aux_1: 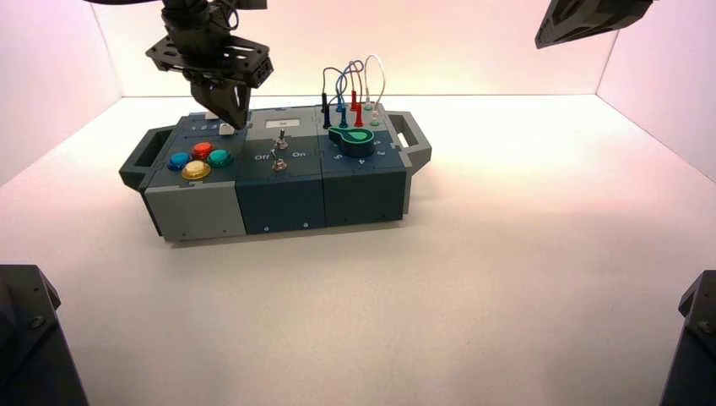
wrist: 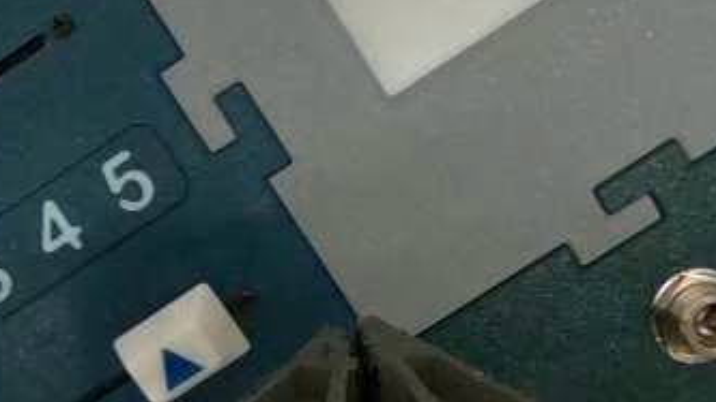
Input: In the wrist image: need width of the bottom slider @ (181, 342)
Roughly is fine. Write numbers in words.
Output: fourteen millimetres
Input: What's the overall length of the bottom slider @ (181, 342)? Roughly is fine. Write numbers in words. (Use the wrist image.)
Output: nineteen millimetres
